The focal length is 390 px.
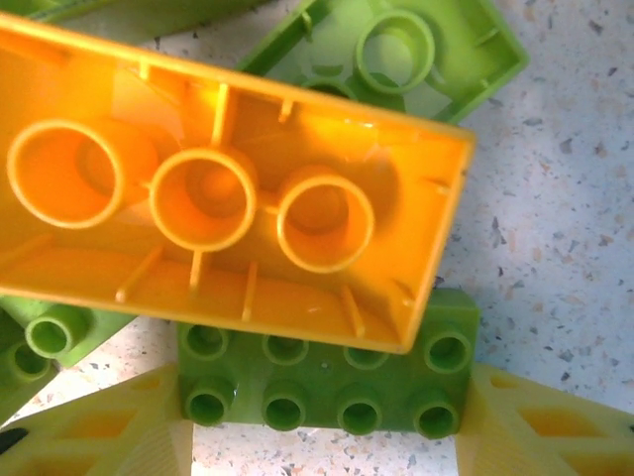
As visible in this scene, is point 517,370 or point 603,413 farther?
point 517,370

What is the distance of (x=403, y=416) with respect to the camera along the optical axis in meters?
0.083

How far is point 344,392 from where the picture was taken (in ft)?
0.260

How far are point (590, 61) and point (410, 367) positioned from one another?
0.071 meters

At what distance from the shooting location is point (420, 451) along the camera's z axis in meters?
0.100

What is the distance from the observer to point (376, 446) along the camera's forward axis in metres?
0.100

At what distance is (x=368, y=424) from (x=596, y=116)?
79mm

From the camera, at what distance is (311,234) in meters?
0.060

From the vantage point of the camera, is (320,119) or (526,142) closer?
(320,119)

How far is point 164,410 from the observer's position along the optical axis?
0.070 metres

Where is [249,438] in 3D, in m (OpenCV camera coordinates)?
(-0.018, 0.051, 0.099)

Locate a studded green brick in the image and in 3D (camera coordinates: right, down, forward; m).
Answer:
(327, 382), at (0.002, 0.029, 0.079)

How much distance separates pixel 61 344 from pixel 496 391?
0.088m

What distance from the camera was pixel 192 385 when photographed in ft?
0.259

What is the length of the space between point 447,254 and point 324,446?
59 mm

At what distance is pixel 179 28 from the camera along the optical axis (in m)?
0.073

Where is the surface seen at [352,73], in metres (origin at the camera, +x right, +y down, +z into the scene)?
(0.006, -0.031, 0.070)
